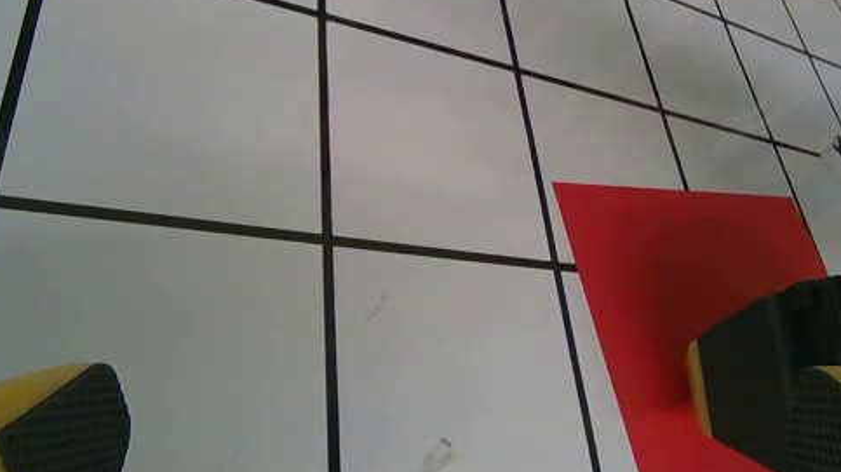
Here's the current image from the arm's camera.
### If you want to line up with the red paper at (669, 260), is it a left or a right move? Reply in plain English.
Relative to my fingers, the red paper at (669, 260) is on my right.

### Robot self-check: advance 0.09 meters in gripper direction; still short of the red paper at (669, 260)? Yes or no?
Yes.

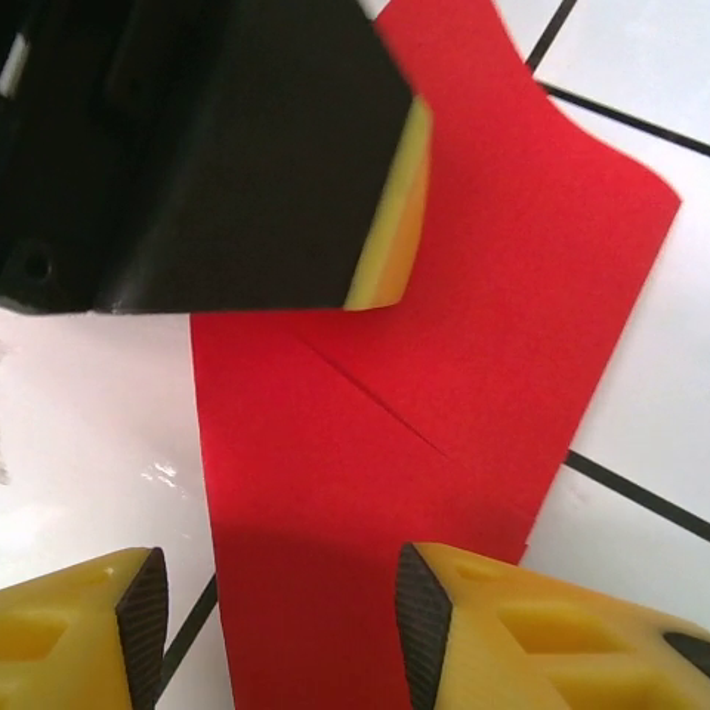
### If you want to line up with the red paper sheet at (416, 420), is it a left or a right move? Reply in plain English.
Relative to my fingers, the red paper sheet at (416, 420) is on my right.

### Robot self-check: advance 0.08 meters in gripper direction; still short of the red paper sheet at (416, 420)? Yes or no?
No.

